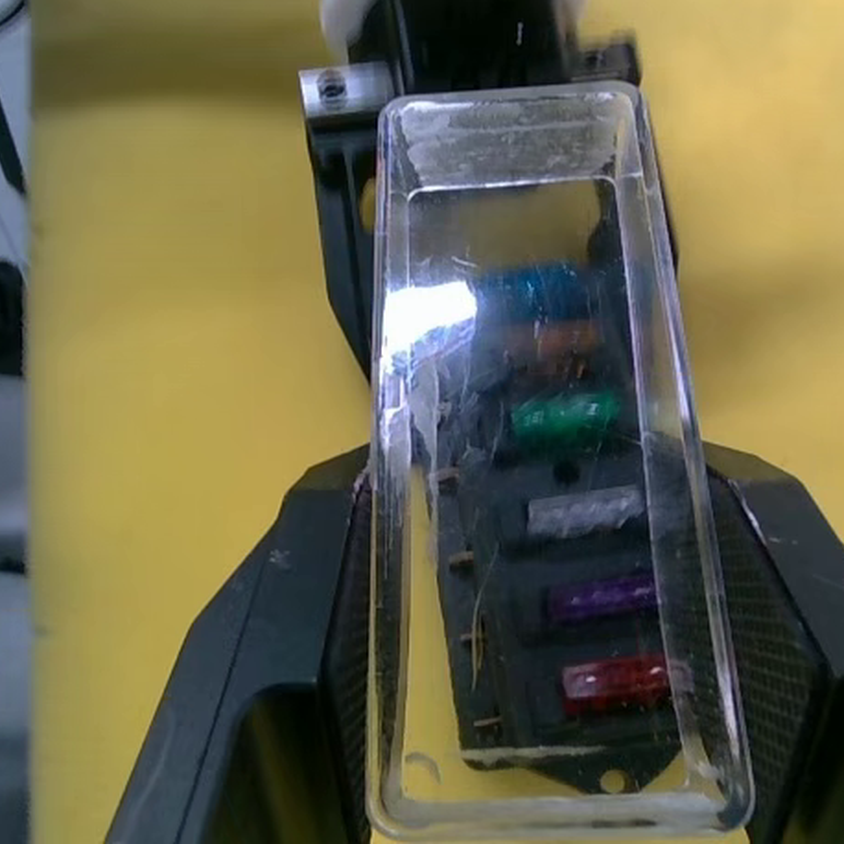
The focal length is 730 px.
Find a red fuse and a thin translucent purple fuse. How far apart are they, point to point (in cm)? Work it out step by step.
Red fuse: at (629, 682), depth ≈ 8.2 cm
Thin translucent purple fuse: at (592, 594), depth ≈ 7.7 cm
Difference across the image ≈ 1.3 cm
Depth difference = 8.2 - 7.7 = 0.5 cm
Total distance = √(difference across the image² + depth difference²) = √(1.3² + 0.5²) = 1.4 cm
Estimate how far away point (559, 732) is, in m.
0.099
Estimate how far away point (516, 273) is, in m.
0.103
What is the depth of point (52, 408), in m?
0.164
